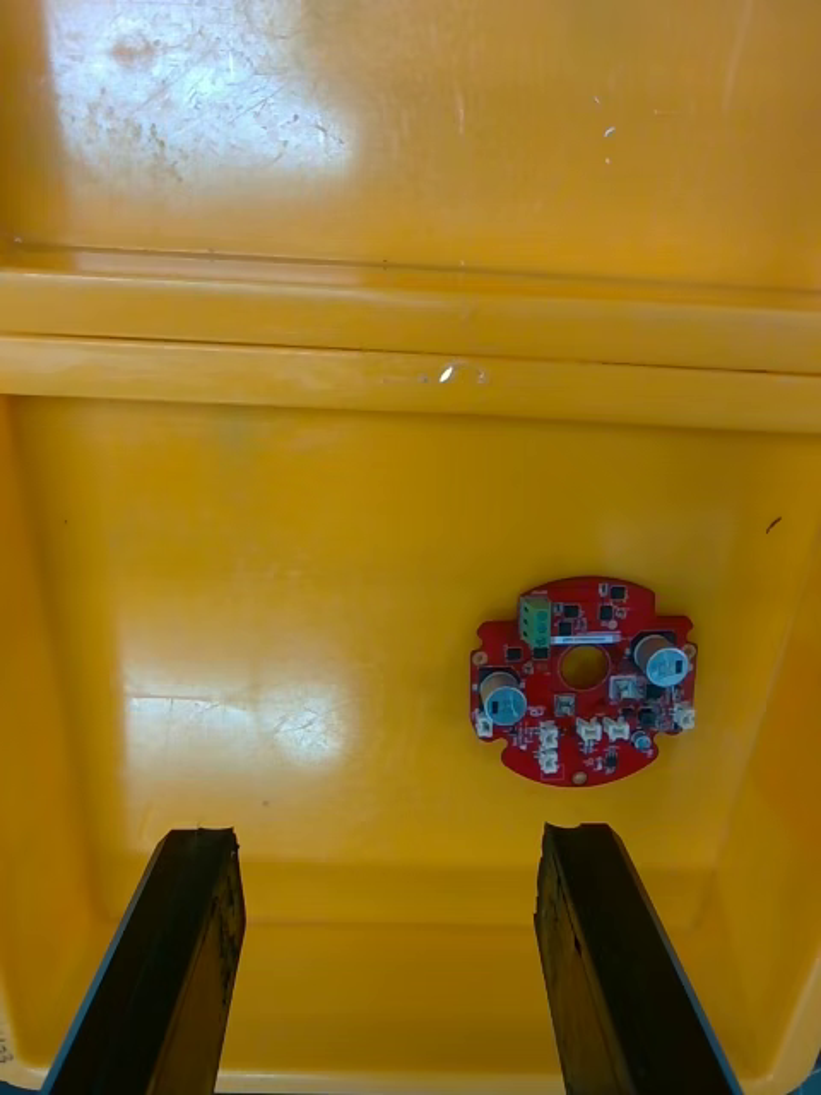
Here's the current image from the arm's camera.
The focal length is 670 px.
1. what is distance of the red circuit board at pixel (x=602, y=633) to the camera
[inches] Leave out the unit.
10.3
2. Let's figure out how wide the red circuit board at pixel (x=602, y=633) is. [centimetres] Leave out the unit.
9.0
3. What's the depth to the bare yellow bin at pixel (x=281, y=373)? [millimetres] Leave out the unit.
170
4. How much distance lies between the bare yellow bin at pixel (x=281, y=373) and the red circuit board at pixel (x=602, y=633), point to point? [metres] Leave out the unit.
0.164
